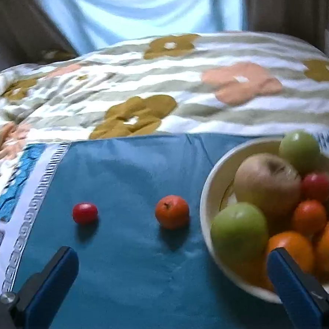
1. How far should the jaws open to grab the small orange-red fruit @ (172,212)? Roughly is fine.
Approx. 4cm
2. Find the depth of the teal cloth @ (141,310). Roughly is fine.
Approx. 21cm
3. Which is closer to the camera if you compare the small orange-red fruit @ (172,212) and the floral striped quilt @ (170,96)?
The small orange-red fruit
4. Estimate the real-world distance between the teal cloth @ (141,310) and the cream bowl @ (207,199). Roughly is fine.
Approx. 14cm
